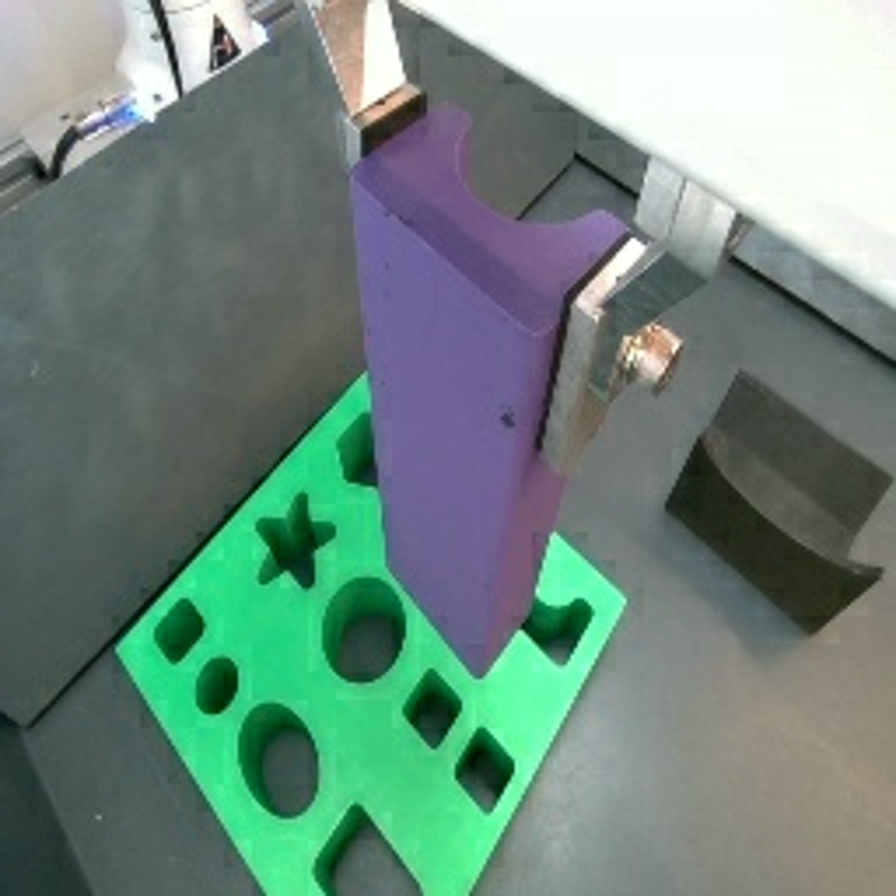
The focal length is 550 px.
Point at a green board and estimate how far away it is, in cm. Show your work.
Location: (264, 642)
Edge pixels: (211, 541), (517, 803)
Size in the image = sqrt((517 - 211)^2 + (803 - 541)^2) = 403 px
Actual size: about 22.7 cm
Distance from the camera = focal length * actual size / size in the image = 550 * 22.7 / 403 = 31.0 cm
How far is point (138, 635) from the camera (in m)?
0.338
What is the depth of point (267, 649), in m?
0.333
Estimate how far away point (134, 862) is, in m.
0.328
